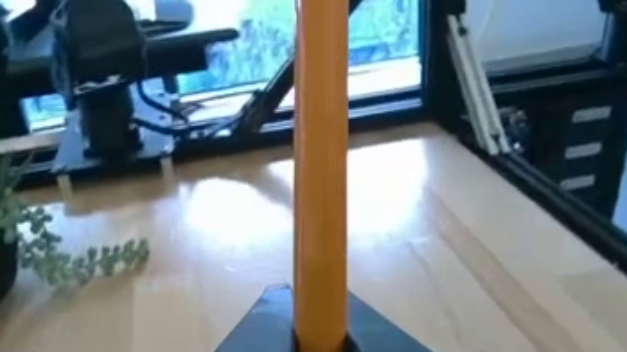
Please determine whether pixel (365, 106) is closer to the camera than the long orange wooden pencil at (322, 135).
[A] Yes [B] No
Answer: [B]
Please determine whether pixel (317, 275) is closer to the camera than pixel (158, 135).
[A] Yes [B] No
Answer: [A]
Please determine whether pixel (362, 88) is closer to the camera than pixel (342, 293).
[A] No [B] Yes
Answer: [A]
